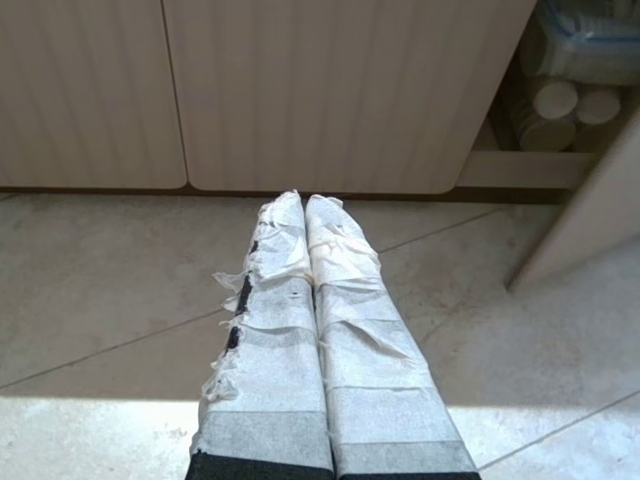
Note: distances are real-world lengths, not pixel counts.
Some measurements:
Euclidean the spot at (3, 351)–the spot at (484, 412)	68 cm
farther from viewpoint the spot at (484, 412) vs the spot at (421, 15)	the spot at (484, 412)
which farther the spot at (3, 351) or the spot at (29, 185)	the spot at (29, 185)
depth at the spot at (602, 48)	79 cm
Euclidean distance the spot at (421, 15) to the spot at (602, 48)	28 cm
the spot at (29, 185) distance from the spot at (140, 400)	41 cm
